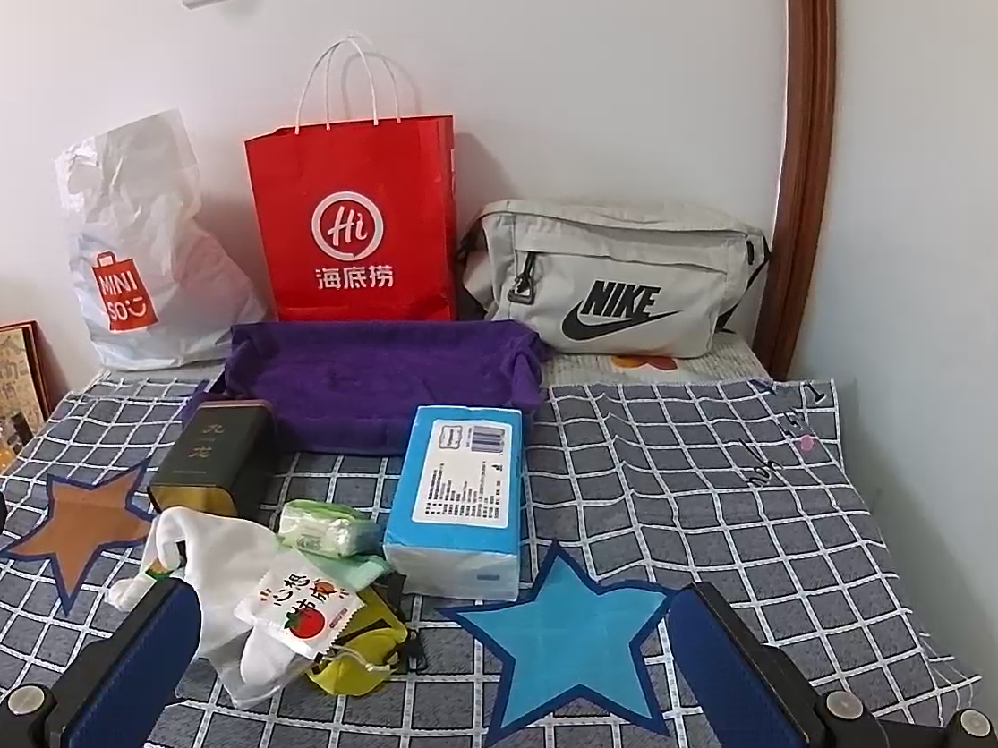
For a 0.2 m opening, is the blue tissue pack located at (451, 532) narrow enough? yep
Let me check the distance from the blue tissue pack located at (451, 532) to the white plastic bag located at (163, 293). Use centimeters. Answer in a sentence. A string stretched from the blue tissue pack located at (451, 532) to the white plastic bag located at (163, 293) would measure 45.6 cm.
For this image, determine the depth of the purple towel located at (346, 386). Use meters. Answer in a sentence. The purple towel located at (346, 386) sits 0.608 m from the camera.
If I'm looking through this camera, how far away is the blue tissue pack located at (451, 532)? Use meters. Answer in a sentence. The range from the camera to the blue tissue pack located at (451, 532) is 0.356 m.
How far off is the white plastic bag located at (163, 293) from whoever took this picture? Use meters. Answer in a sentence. Measured from the camera, the white plastic bag located at (163, 293) is 0.578 m away.
